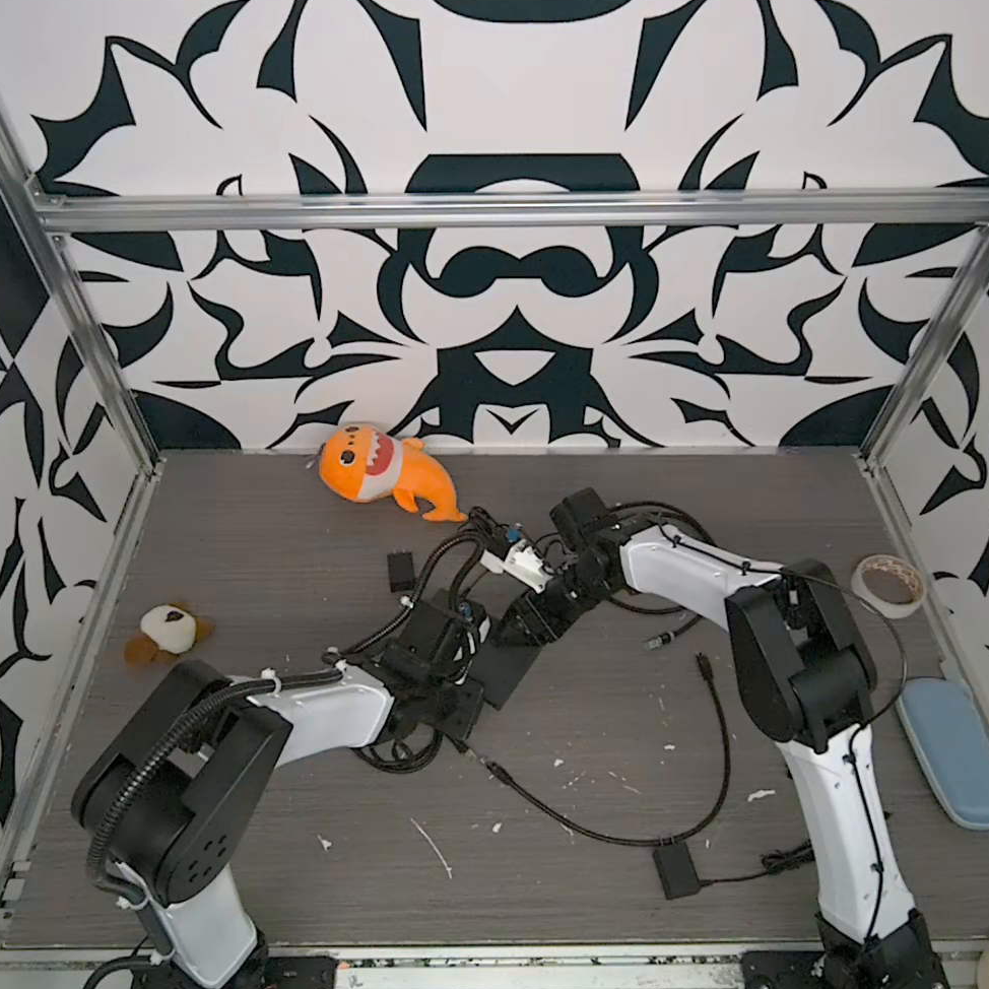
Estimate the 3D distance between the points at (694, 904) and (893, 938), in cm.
20.5
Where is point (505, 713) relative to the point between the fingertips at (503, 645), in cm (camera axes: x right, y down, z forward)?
0.1, 7.9, -4.3
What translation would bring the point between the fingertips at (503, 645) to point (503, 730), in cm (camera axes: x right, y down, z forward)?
-0.2, 9.5, -6.5
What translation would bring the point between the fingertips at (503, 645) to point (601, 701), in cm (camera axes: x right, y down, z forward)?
12.3, 6.5, -3.6
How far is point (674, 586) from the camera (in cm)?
72.0
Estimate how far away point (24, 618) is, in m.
0.970
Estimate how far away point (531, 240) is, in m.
1.018
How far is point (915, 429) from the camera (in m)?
1.206
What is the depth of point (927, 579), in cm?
116.3
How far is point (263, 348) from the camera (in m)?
1.149
